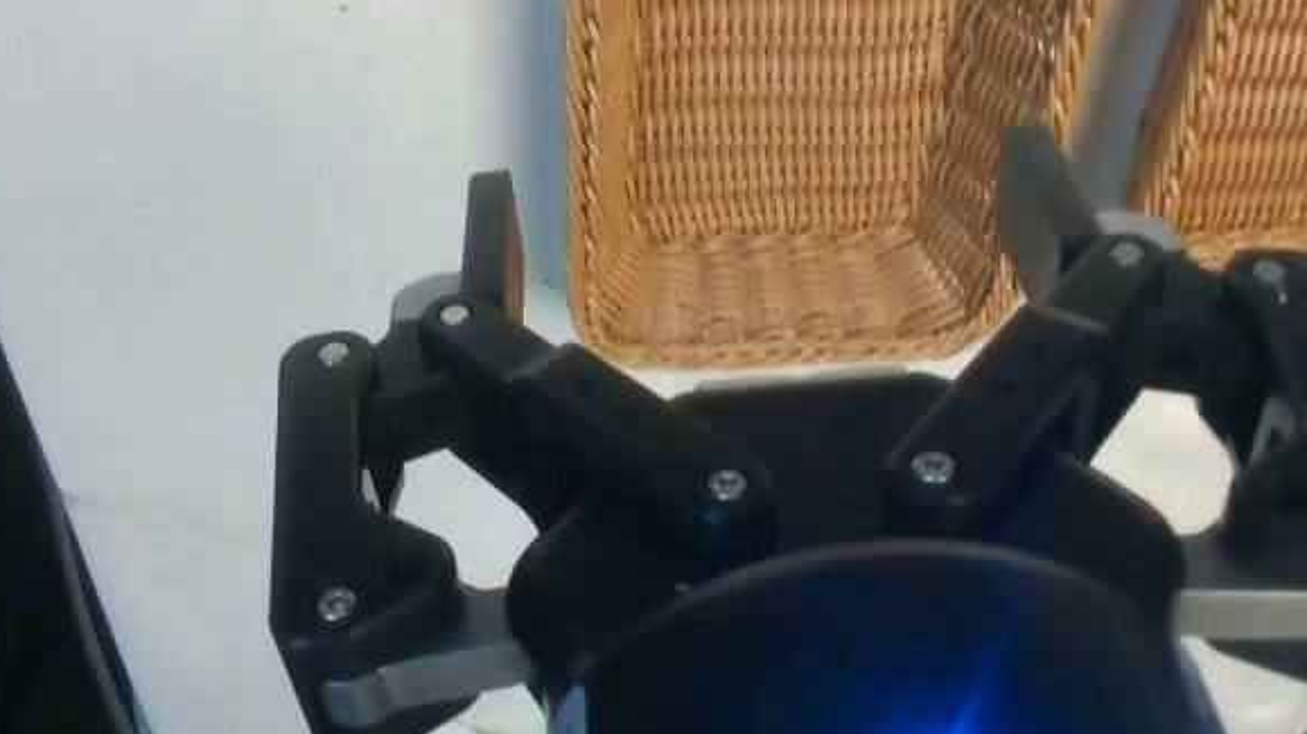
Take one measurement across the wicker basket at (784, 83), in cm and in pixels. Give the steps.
Real span ~ 19.4 cm
Endpoints: (569, 83), (1077, 83)
Span in pixels = 1077 - 569 = 508 px
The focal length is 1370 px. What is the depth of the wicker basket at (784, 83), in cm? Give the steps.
Distance from the camera = focal length * real span / span in pixels = 1370 * 19.4 / 508 = 52.3 cm
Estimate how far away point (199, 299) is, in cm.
64.9
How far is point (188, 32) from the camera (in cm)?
55.5
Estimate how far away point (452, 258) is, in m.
0.64
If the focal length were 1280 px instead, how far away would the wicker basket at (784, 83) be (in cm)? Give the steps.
Distance from the camera = focal length * real span / span in pixels = 1280 * 19.4 / 508 = 48.9 cm
